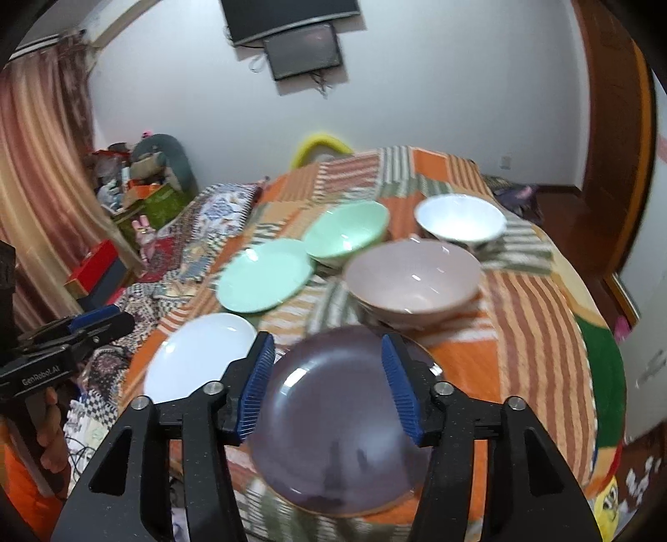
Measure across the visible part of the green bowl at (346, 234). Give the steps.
True size ≈ 14.3 cm
Edge pixels: (310, 255), (384, 206)
Size in pixels = √((384 - 310)² + (255 - 206)²) = 89 px
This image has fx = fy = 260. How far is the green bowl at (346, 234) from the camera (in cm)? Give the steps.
Depth = focal length × true size / size in pixels = 260 × 14.3 / 89 = 41.8 cm
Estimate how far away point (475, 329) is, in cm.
23.6
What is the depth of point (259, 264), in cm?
48.3
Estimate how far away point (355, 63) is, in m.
1.068
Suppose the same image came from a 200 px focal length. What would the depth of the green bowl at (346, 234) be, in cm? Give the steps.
Depth = focal length × true size / size in pixels = 200 × 14.3 / 89 = 32.1 cm
